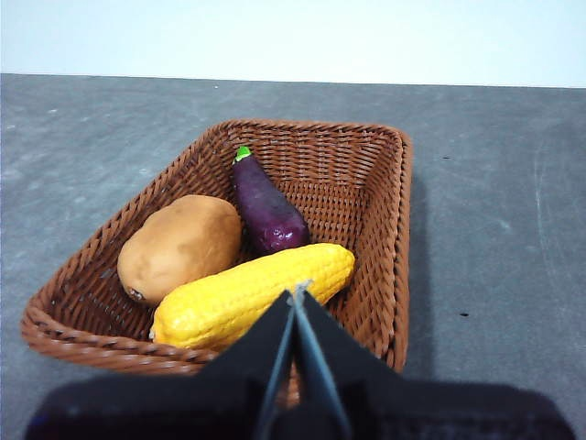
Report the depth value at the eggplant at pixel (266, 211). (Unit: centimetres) 29.3
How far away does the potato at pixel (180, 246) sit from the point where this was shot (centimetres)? 24.4
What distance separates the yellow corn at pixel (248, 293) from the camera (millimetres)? 229
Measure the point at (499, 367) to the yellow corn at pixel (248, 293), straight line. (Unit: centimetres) 15.6
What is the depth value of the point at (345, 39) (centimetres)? 67.1
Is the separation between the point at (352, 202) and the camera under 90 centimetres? yes
